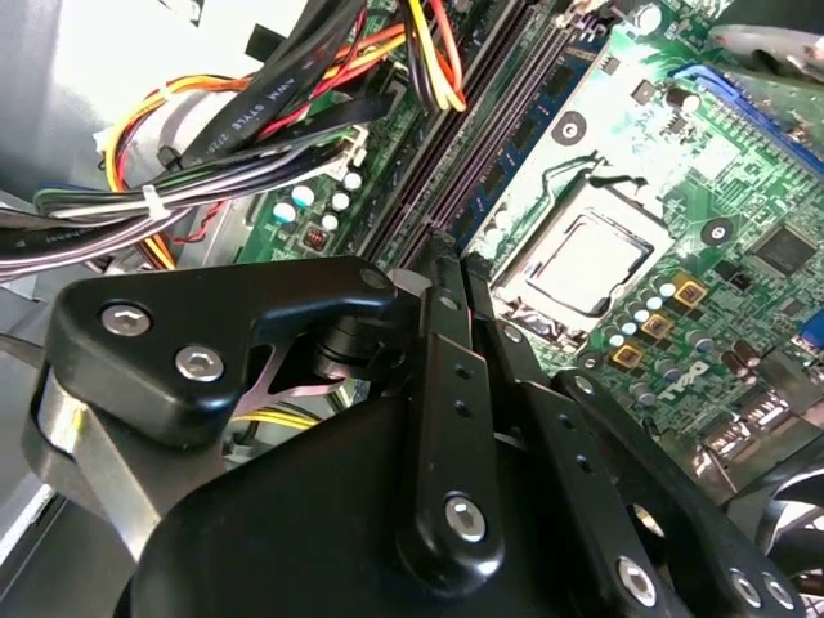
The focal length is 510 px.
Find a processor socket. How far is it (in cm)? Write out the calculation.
Position in the image: (596, 245)
Endpoints: (539, 312), (634, 202)
Apparent size = √((634 - 539)² + (312 - 202)²) = 145 px
True size ≈ 5.5 cm
Distance = focal length · true size / apparent size = 510 · 5.5 / 145 = 19.3 cm
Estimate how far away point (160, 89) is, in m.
0.162
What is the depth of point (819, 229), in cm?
19.5
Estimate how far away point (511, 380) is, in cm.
10.5
